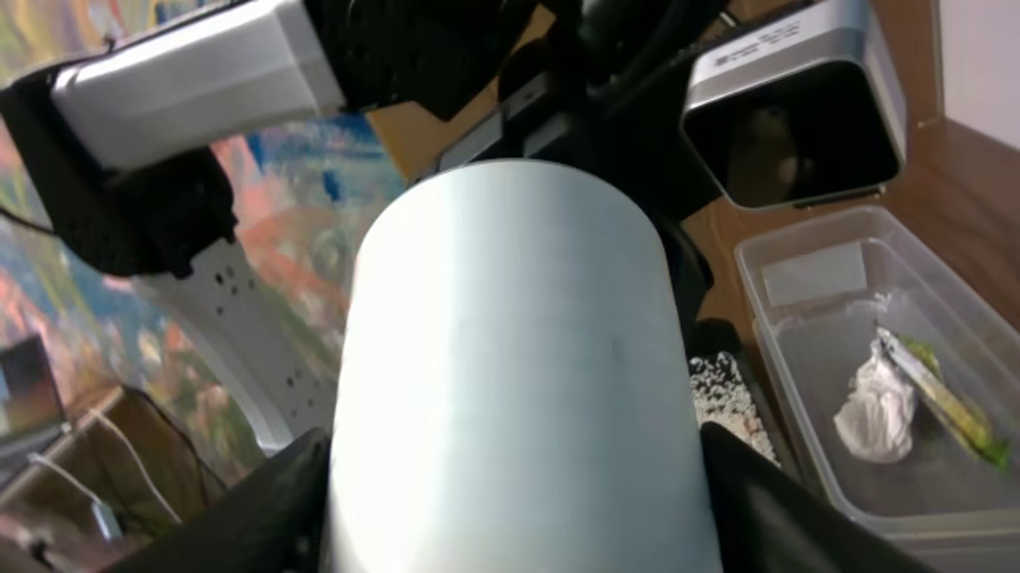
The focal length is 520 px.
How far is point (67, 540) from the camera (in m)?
1.575
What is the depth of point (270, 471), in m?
0.075
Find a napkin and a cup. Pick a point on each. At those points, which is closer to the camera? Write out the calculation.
Napkin: at (875, 400), depth ≈ 40.0 cm
Cup: at (510, 366), depth ≈ 7.6 cm
Depths: 7.6 < 40.0
Closer to the camera: cup
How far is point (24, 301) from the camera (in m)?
1.669
